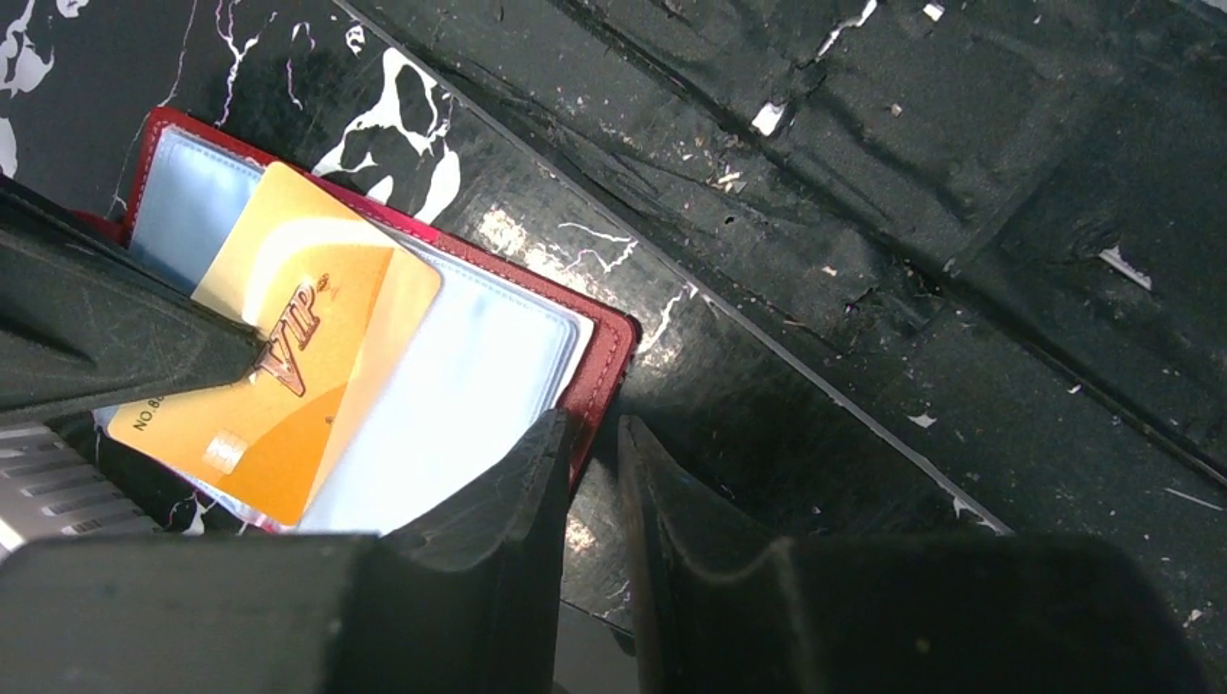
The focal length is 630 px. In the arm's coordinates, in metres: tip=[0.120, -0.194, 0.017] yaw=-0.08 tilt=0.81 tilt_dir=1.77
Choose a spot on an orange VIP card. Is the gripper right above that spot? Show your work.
Orange VIP card: pixel (313, 278)
Going straight down, the gripper lands at: (592, 427)
Error right in the picture: about -0.073 m
Error up in the picture: about 0.035 m
Picture right, in the arm's axes = (cos(yaw), sin(yaw)) = (cos(-0.08), sin(-0.08)) = (0.997, -0.080)
Picture up, in the arm's axes = (-sin(yaw), cos(yaw)) = (0.080, 0.997)
Move = error right * picture right + error up * picture up = -0.073 * (0.997, -0.080) + 0.035 * (0.080, 0.997) = (-0.070, 0.041) m
Goal = tip + move = (0.120, -0.194) + (-0.070, 0.041) = (0.050, -0.153) m
Distance to move = sqrt((-0.070)^2 + 0.041^2) = 0.081 m
Lined up (within 0.02 m)? 0.081 >= 0.02, so no
